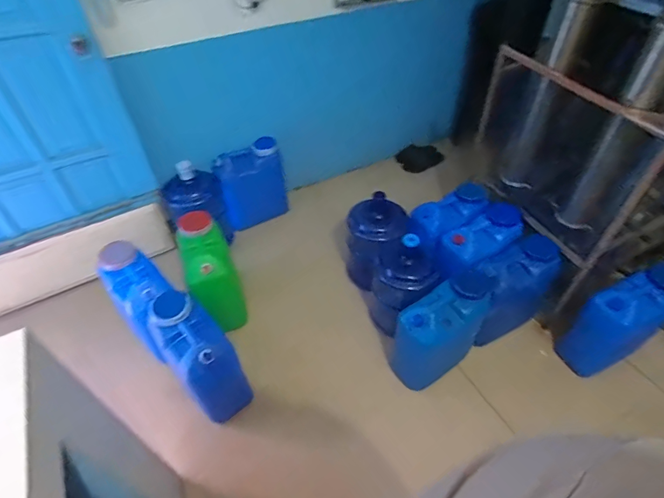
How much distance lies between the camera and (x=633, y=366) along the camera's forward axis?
1.485m

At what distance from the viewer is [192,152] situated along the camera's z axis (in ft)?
5.834

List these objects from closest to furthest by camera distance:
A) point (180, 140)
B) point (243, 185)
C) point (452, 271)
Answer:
1. point (452, 271)
2. point (180, 140)
3. point (243, 185)

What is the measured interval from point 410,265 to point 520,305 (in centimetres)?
47.9

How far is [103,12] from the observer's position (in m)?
1.357

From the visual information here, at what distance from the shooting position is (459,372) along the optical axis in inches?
57.62

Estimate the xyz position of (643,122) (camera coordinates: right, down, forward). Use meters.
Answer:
(0.791, -0.321, 0.995)

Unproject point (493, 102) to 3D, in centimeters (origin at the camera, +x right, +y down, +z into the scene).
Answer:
(67.3, -60.8, 164.7)

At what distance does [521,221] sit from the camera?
1.503 m

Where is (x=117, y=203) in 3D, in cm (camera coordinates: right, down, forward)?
(-89.9, -18.8, 172.6)

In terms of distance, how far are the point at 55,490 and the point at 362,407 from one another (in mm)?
1115

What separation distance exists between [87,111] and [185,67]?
417 mm

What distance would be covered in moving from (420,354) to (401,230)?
1.561ft

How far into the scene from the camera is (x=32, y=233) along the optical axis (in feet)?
5.448

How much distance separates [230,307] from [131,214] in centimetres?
64.3

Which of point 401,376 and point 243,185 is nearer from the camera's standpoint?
point 401,376

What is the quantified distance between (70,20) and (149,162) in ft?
1.771

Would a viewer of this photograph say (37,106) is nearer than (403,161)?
Yes

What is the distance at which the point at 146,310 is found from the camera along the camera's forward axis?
1.317 metres

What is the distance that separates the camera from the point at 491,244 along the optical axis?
4.984 ft

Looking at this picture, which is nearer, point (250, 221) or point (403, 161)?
point (250, 221)

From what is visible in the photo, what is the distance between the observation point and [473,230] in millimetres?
1535

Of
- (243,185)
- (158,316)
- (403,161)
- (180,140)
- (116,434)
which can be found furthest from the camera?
(403,161)
